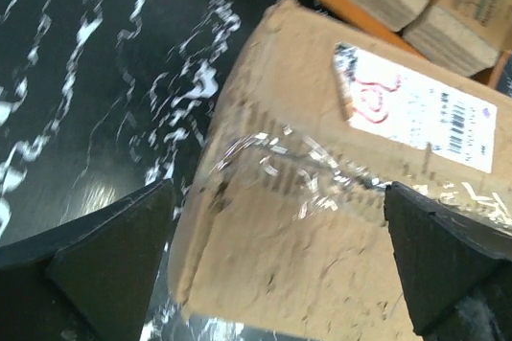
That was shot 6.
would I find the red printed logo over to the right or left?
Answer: right
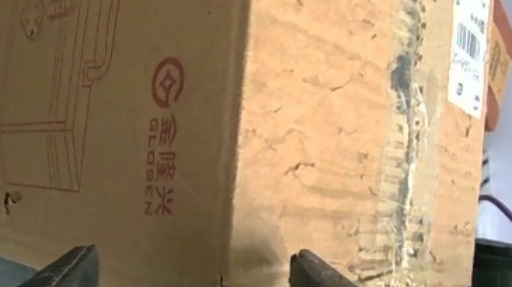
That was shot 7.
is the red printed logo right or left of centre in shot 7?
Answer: left
